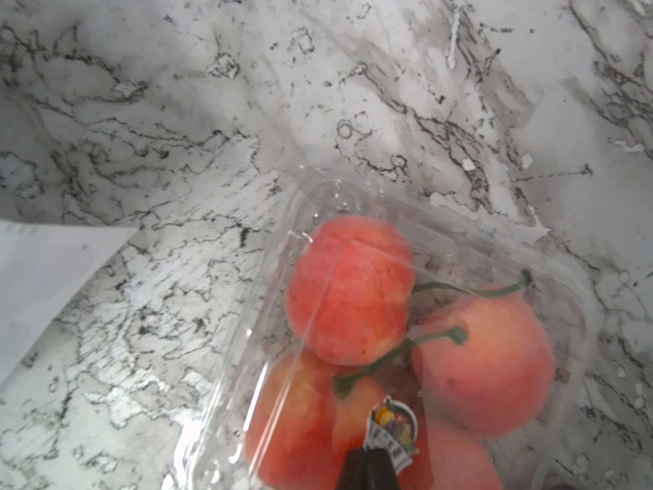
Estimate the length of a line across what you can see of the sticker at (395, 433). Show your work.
True size ~ 1.7 cm
Edge pixels: (370, 413), (418, 452)
Size in pixels = sqrt((418 - 370)**2 + (452 - 413)**2) = 62 px
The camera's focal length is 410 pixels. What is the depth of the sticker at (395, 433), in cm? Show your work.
Distance from the camera = focal length * true size / size in pixels = 410 * 1.7 / 62 = 11.2 cm
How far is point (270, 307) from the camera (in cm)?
14.7
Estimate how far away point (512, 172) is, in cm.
16.0
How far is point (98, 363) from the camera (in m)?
0.139
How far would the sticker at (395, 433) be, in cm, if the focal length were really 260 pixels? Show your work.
Distance from the camera = focal length * true size / size in pixels = 260 * 1.7 / 62 = 7.1 cm
